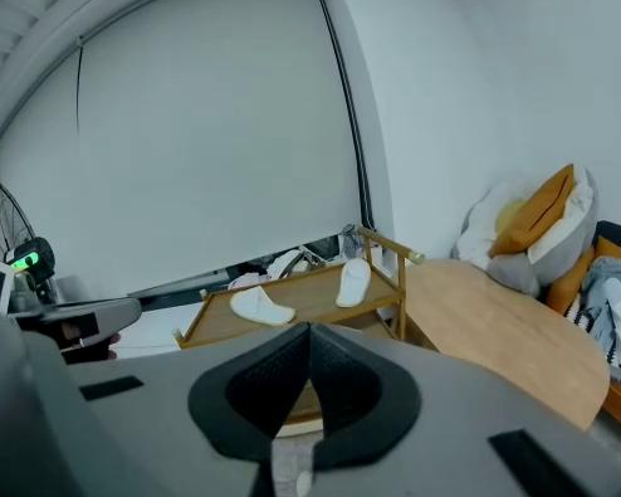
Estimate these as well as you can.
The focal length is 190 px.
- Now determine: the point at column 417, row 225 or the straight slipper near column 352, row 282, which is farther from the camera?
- the point at column 417, row 225
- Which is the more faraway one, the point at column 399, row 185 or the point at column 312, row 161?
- the point at column 312, row 161
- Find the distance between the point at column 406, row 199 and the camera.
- 857 millimeters
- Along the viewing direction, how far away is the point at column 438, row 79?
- 665 millimeters
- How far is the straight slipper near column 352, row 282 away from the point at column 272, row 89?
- 1023 millimeters
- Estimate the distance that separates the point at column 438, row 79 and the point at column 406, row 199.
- 712 millimeters
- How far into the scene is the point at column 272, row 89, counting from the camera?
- 796 millimeters
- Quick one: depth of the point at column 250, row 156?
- 901 millimeters
